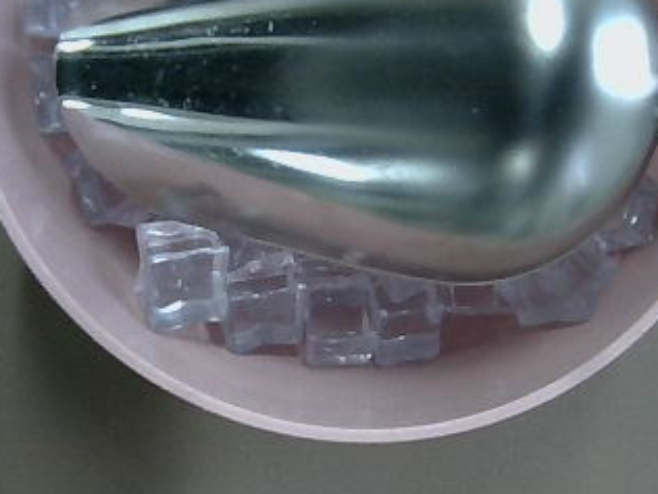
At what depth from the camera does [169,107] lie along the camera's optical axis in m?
0.24

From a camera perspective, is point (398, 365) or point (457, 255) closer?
point (457, 255)

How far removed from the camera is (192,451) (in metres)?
0.33

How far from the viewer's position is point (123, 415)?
0.33 metres

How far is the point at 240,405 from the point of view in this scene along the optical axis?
0.776ft

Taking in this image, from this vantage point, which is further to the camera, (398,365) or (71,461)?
(71,461)

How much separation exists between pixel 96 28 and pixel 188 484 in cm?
15.7

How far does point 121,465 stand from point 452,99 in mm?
178

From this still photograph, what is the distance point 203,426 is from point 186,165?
4.50 inches

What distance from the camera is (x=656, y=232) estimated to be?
26.6cm

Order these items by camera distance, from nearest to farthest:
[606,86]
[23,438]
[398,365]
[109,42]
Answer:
[606,86] < [109,42] < [398,365] < [23,438]

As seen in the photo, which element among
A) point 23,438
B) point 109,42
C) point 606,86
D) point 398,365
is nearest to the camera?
point 606,86

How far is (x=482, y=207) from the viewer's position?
0.23m

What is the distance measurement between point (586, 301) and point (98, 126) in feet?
0.46

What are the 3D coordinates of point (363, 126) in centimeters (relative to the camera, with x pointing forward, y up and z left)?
(23.2, 2.8, -0.8)

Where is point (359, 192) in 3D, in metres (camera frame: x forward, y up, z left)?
(0.238, 0.013, -0.007)

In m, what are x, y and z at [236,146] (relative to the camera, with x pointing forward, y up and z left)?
(0.241, 0.024, 0.023)

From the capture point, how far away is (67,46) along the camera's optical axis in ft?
0.82

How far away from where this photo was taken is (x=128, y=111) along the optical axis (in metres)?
0.24

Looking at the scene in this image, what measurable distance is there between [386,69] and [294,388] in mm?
90

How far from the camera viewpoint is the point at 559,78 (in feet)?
0.73

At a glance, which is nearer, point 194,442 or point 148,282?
point 148,282
